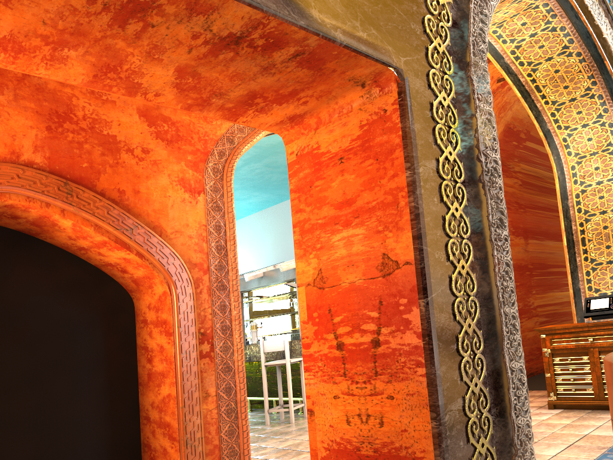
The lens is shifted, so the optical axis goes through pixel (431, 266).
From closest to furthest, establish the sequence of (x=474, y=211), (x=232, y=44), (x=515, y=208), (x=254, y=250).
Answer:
(x=232, y=44) → (x=474, y=211) → (x=515, y=208) → (x=254, y=250)

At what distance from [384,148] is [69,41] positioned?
1.52 m

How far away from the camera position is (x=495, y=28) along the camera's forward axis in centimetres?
556

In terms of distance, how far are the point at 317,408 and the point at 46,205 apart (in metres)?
2.96

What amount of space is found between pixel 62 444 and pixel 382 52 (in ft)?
15.0

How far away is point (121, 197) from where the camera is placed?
182 inches

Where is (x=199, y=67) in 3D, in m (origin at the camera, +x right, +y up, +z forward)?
(-1.17, 0.99, 2.55)

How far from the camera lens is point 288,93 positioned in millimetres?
2940

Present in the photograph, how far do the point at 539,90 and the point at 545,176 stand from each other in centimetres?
537

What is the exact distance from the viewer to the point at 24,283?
464cm

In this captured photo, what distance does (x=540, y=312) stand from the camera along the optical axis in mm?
10435

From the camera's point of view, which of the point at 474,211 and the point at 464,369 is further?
the point at 474,211

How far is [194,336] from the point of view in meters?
4.90

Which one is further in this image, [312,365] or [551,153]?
[551,153]

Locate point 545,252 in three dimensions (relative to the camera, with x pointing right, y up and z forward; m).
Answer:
(2.50, 0.30, 11.00)

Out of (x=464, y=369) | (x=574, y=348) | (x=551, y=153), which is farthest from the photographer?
(x=551, y=153)

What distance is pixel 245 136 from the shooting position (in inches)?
223

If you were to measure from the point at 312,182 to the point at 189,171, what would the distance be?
2490 millimetres

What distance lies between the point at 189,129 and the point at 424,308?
3842 millimetres

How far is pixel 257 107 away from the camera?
307 centimetres

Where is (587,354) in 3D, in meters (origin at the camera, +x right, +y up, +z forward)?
(1.95, -1.08, 6.24)

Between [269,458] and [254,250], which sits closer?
[269,458]

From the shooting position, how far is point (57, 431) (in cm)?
466
